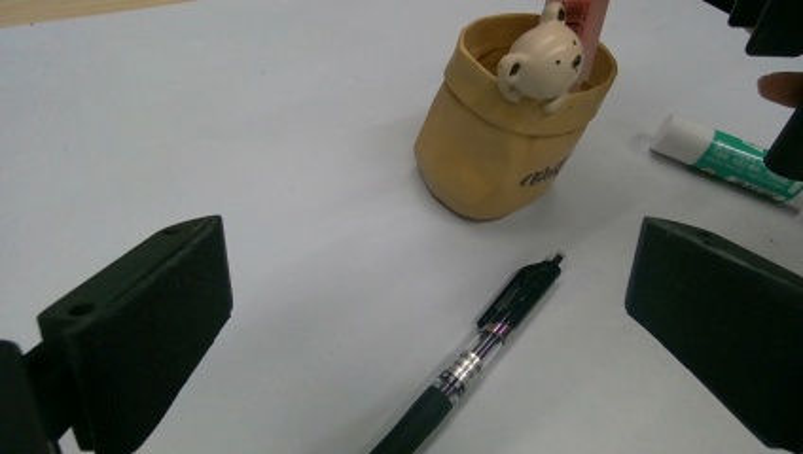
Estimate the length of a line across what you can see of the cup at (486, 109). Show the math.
Actual size ~ 6.9 cm
Opposite edges: (439, 88), (572, 149)
Size in pixels = sqrt((572 - 439)**2 + (149 - 88)**2) = 146 px
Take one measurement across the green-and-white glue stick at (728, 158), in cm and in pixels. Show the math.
Actual size ~ 2.5 cm
Opposite edges: (721, 178), (737, 138)
Size in pixels = sqrt((737 - 721)**2 + (178 - 138)**2) = 43 px
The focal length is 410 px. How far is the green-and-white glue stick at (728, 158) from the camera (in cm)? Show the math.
Distance from the camera = focal length * actual size / size in pixels = 410 * 2.5 / 43 = 23.8 cm
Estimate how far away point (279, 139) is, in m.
0.239
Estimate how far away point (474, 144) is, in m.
0.187
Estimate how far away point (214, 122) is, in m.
0.241
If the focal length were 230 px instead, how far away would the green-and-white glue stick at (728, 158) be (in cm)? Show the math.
Distance from the camera = focal length * actual size / size in pixels = 230 * 2.5 / 43 = 13.4 cm
